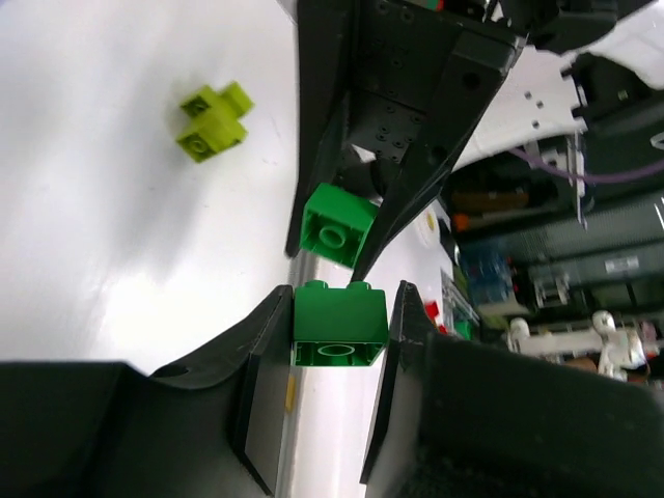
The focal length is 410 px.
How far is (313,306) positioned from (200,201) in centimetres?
30.4

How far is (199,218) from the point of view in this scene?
15.62 inches

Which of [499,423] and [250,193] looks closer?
[499,423]

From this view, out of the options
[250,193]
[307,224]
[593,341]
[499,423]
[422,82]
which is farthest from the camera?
[593,341]

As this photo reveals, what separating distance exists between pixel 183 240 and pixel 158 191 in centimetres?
4.8

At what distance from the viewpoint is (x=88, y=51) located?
1.092 ft

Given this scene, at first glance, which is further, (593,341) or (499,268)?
(499,268)

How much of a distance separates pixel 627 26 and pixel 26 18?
0.43 meters

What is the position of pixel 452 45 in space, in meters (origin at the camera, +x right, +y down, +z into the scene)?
(0.045, -0.077, 0.151)

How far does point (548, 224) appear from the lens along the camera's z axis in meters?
4.21

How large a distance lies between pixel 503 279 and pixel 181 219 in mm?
4457

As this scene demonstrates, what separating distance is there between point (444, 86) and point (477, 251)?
4755mm

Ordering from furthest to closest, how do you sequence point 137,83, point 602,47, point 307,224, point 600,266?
point 600,266 > point 137,83 > point 602,47 > point 307,224

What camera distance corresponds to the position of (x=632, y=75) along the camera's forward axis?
398 mm

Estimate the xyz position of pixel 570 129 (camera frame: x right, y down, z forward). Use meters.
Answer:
(0.262, -0.136, 0.444)

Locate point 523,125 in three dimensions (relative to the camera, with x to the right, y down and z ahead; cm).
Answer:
(22.0, -14.7, 46.6)

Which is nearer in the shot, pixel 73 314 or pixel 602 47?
pixel 73 314

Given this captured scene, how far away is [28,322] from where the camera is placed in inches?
10.11

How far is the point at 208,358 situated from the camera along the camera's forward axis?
3.21 inches

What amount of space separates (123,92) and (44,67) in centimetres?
6.3

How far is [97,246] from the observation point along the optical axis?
0.30 m

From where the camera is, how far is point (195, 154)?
15.95 inches

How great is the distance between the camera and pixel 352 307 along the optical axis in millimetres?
133
